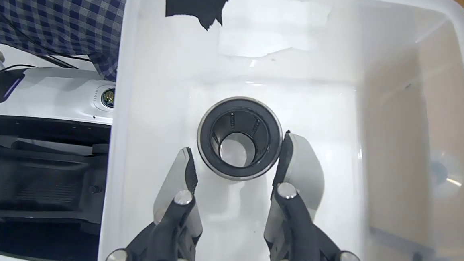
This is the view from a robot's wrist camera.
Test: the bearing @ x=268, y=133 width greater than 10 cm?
no
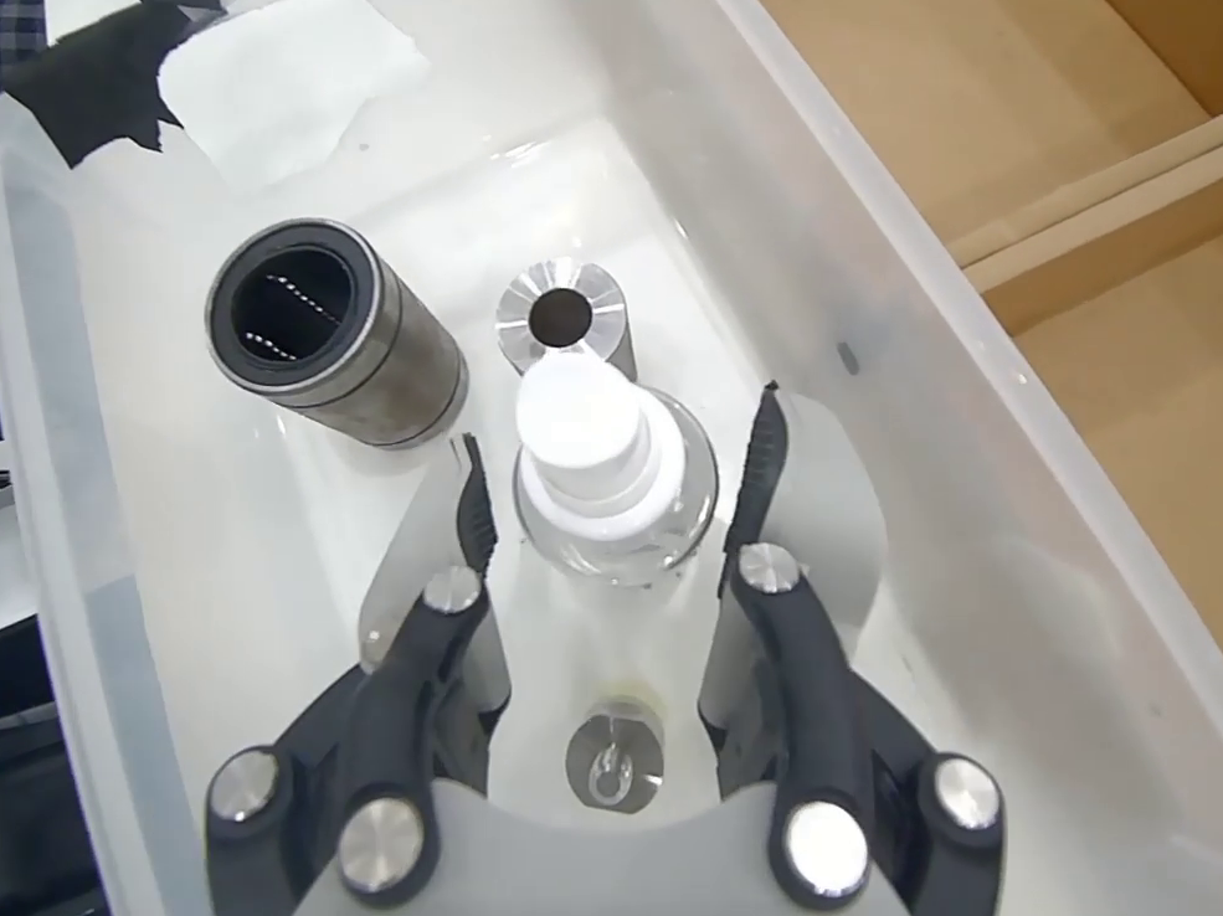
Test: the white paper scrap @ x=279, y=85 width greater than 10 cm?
no
